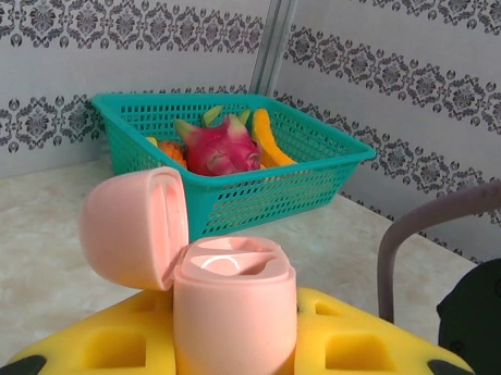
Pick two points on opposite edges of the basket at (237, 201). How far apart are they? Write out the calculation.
True size ~ 34.4 cm
Edge pixels: (112, 167), (355, 167)
Size in pixels = 355 - 112 = 243 px
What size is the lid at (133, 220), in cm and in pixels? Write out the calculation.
True size ~ 2.0 cm
Edge pixels: (133, 173), (133, 287)
Size in pixels = 287 - 173 = 114 px
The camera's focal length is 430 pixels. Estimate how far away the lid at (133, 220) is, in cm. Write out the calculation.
Depth = focal length * true size / size in pixels = 430 * 2.0 / 114 = 7.5 cm
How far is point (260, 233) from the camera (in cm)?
55.7
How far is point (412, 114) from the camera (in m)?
0.71
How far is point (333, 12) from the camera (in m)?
0.77
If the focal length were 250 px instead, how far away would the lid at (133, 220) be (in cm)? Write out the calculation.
Depth = focal length * true size / size in pixels = 250 * 2.0 / 114 = 4.4 cm
